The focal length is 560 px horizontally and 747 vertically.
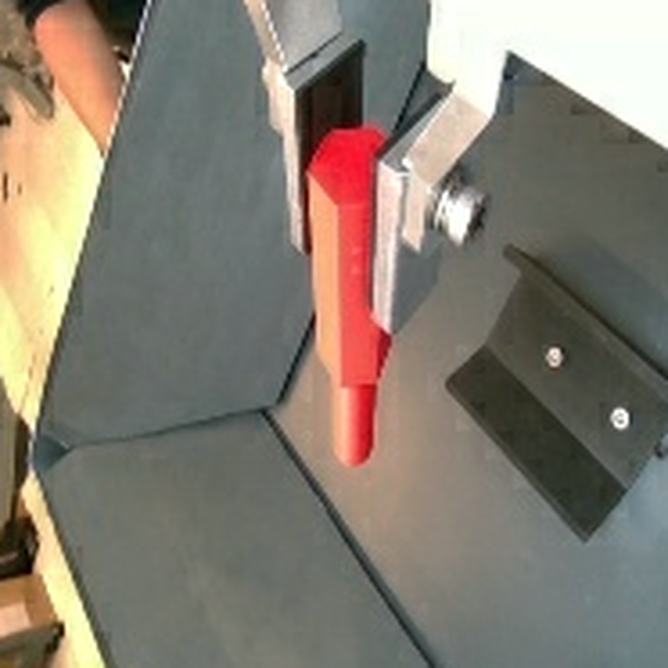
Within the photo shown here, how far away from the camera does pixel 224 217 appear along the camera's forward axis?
0.49 metres

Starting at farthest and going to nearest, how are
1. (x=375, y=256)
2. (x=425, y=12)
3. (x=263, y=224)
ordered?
(x=263, y=224), (x=425, y=12), (x=375, y=256)

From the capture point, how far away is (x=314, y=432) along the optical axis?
51.7cm

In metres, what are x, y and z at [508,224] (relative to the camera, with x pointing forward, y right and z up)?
(0.413, 0.127, 0.060)

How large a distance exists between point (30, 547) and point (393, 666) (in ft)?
8.30

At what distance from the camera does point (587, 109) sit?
1.261 ft

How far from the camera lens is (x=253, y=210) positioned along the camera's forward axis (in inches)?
19.38

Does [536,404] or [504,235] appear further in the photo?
[504,235]

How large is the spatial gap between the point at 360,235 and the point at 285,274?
375 mm

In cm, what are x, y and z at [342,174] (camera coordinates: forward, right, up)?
(13.4, 0.2, 2.8)

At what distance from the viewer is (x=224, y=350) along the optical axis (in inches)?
20.71

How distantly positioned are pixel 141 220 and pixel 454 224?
1.416 feet

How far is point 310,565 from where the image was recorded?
47.2 centimetres

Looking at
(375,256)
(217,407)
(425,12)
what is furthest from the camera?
(217,407)

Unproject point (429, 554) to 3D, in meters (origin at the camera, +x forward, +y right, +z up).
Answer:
(0.437, 0.075, -0.131)

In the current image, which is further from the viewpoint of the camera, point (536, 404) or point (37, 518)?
point (37, 518)

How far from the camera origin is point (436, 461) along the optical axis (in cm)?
43.8

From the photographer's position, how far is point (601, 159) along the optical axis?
375 millimetres

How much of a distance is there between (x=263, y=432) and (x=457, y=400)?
21.9 centimetres

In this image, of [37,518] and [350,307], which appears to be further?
[37,518]

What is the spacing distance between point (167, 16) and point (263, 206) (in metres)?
0.13

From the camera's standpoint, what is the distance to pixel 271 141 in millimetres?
477

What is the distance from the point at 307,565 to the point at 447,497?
13.0 centimetres
